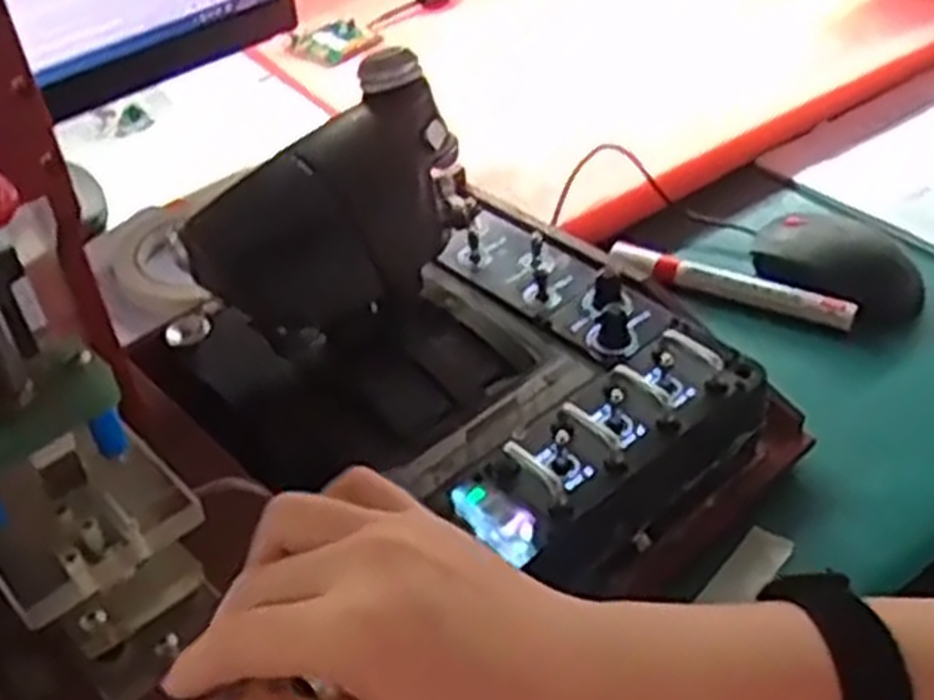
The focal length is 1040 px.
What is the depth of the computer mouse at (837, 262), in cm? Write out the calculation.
Opposite edges: (757, 231), (924, 303)
True size ~ 10.3 cm
Apparent size = sqrt((924 - 757)**2 + (303 - 231)**2) = 182 px
Depth = focal length * true size / apparent size = 1040 * 10.3 / 182 = 58.9 cm
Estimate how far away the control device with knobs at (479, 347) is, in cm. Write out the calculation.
Opposite edges: (233, 185), (685, 589)
True size ~ 27.9 cm
Apparent size = sqrt((685 - 233)**2 + (589 - 185)**2) = 606 px
Depth = focal length * true size / apparent size = 1040 * 27.9 / 606 = 47.9 cm
